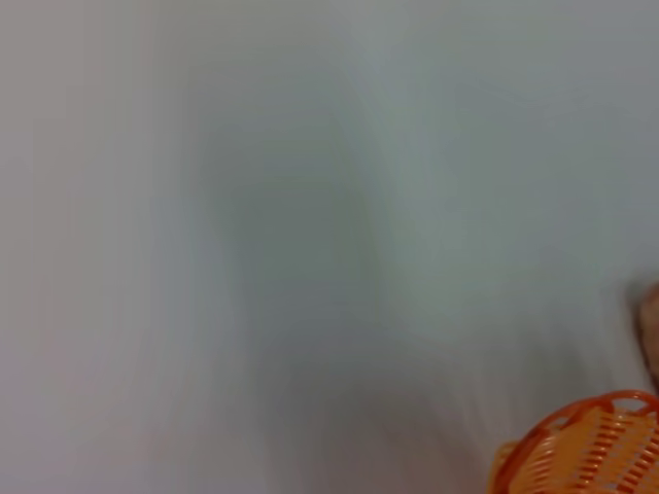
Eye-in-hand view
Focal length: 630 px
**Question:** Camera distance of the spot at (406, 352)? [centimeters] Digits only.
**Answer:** 28.2

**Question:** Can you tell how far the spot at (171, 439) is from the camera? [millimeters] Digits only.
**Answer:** 214

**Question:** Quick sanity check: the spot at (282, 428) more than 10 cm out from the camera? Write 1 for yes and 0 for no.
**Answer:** 1

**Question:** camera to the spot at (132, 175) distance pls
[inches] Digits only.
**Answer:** 9.4

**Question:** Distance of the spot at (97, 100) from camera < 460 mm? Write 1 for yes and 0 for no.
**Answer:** 1

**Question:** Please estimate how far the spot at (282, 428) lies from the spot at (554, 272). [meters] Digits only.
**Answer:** 0.199

